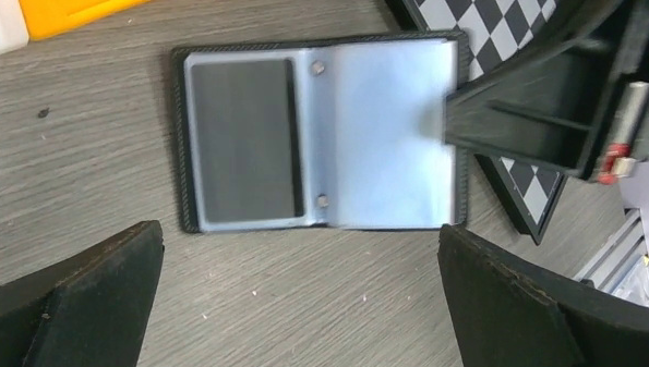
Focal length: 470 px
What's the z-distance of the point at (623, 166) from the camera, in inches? The point at (623, 166) is at a depth of 8.6 in.
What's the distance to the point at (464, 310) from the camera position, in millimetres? The z-distance from the camera to the point at (464, 310) is 127 mm.
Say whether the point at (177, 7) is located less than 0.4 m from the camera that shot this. Yes
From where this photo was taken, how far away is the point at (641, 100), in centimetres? The camera sees the point at (641, 100) at a depth of 21.6 cm.
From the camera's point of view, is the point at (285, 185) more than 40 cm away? No
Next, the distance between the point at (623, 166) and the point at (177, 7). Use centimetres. The point at (623, 166) and the point at (177, 7) are 24.6 cm apart.
